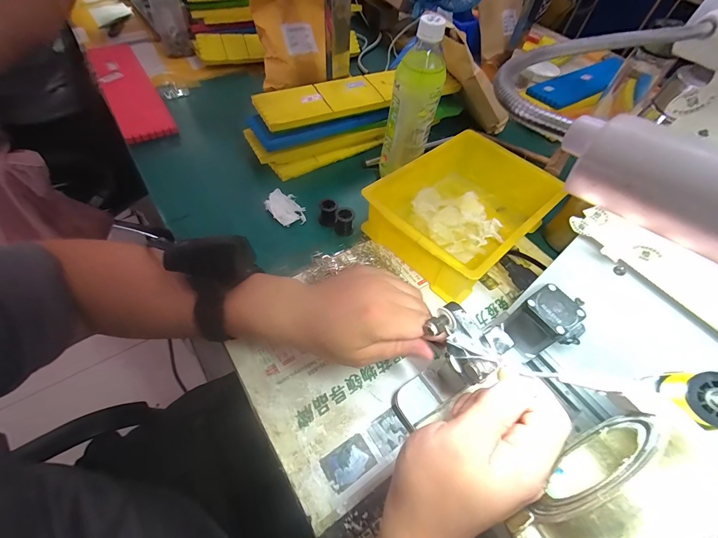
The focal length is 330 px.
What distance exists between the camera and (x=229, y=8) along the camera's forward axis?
689mm

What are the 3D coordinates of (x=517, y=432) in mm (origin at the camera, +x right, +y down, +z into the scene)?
(97, 100, 198)

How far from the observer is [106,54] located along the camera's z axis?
65.9cm

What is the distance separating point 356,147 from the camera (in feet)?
1.833

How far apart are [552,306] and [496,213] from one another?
256 millimetres

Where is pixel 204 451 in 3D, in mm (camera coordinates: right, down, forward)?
(-215, 255, 453)

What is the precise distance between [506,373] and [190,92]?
709 mm

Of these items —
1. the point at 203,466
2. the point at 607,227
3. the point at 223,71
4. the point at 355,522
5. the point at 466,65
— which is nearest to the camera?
the point at 607,227

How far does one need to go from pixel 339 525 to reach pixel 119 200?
95.7 cm

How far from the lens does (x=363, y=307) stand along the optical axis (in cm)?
25.1

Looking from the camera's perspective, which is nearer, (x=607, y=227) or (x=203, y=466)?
(x=607, y=227)

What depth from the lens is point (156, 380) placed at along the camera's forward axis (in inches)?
38.81

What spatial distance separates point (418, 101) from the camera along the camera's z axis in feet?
1.355

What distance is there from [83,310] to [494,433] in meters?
0.349

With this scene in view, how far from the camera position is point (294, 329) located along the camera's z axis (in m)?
0.276

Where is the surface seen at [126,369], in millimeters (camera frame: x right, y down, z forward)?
(-711, 308, 995)

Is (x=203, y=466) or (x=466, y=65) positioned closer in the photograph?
(x=203, y=466)

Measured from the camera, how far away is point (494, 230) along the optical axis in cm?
46.9

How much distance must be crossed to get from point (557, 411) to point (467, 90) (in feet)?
1.745

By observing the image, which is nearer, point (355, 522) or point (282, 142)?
point (355, 522)

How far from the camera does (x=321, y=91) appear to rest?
516 millimetres

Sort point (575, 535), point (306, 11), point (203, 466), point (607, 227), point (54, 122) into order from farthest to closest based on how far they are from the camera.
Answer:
point (54, 122)
point (306, 11)
point (203, 466)
point (607, 227)
point (575, 535)

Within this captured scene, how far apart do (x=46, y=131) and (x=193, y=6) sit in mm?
455
